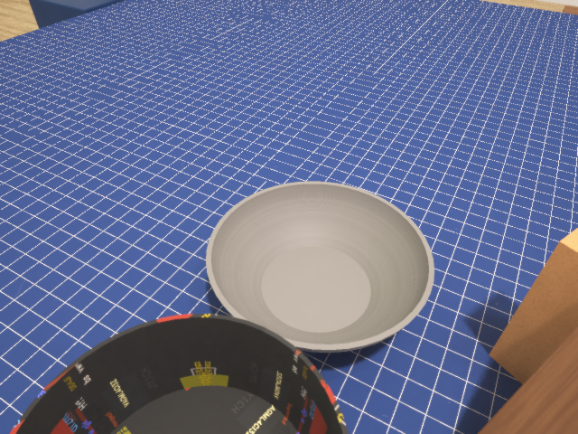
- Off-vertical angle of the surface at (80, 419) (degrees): 6°
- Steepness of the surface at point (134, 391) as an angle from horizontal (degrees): 82°
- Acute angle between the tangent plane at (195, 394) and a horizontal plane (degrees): 0°
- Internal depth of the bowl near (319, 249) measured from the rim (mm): 32 mm
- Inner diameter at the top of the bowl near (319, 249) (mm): 120 mm
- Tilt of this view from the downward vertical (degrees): 48°
